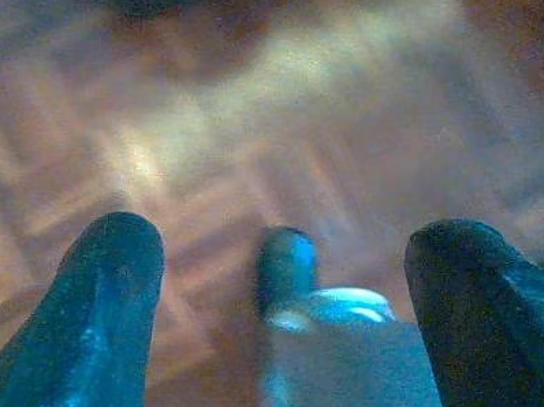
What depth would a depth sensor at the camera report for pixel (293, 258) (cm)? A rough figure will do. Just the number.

60

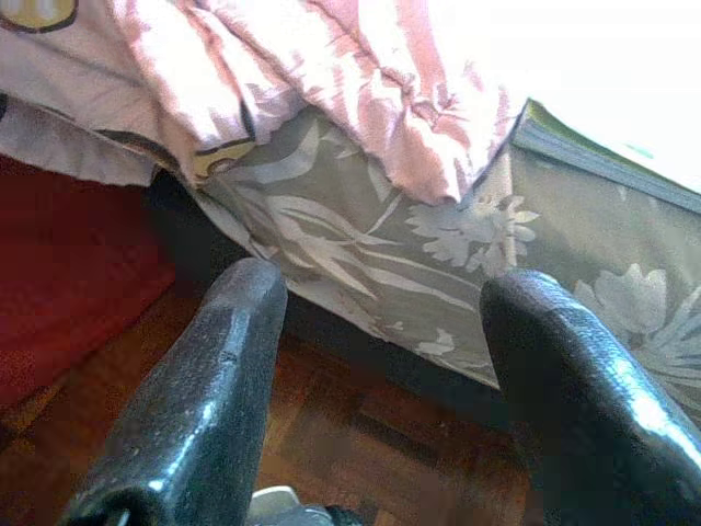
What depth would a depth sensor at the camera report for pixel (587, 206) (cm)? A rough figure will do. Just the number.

31

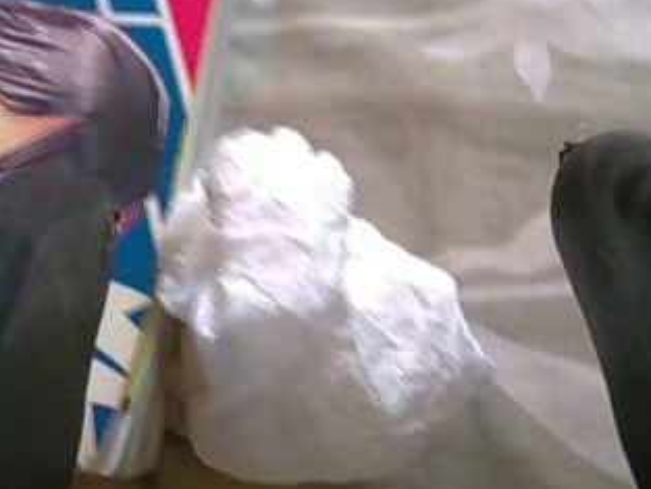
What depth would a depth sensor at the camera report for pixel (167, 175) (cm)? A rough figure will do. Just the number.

14

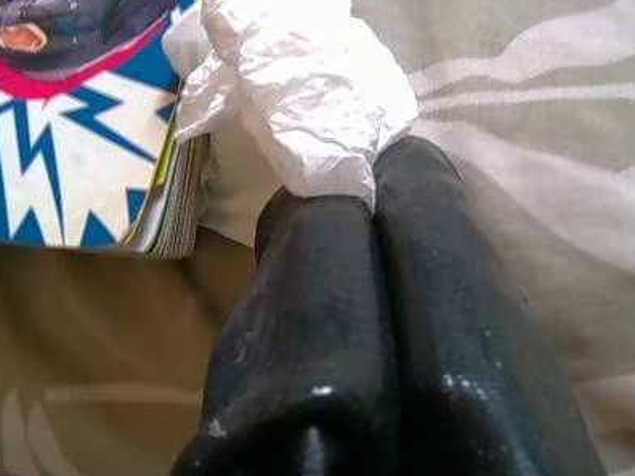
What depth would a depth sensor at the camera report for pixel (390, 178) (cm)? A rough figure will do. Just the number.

10

